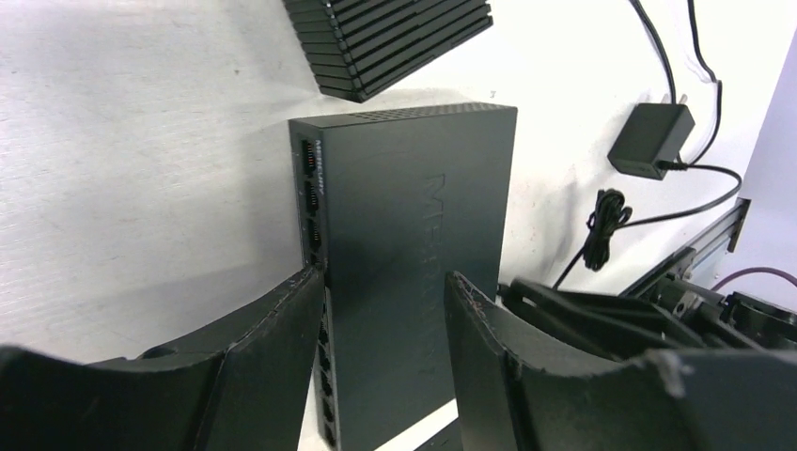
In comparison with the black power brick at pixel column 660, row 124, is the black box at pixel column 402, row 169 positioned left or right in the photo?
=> Left
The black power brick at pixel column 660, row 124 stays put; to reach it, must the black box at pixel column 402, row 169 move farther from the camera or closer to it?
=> Farther
